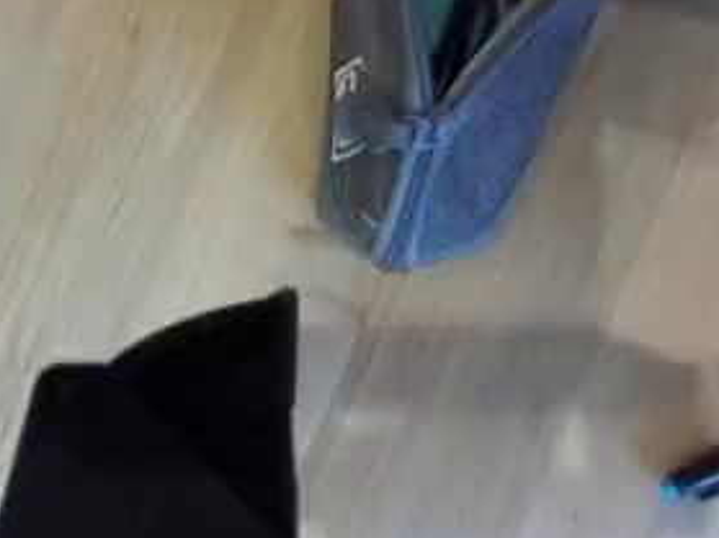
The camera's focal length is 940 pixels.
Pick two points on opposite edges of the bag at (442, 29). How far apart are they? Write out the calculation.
Physical span ≈ 9.6 cm
Opposite edges: (330, 16), (581, 46)
Span in the image = √((581 − 330)² + (46 − 16)²) = 253 px
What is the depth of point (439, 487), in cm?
38.3
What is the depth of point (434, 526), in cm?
38.1
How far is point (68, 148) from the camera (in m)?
0.419
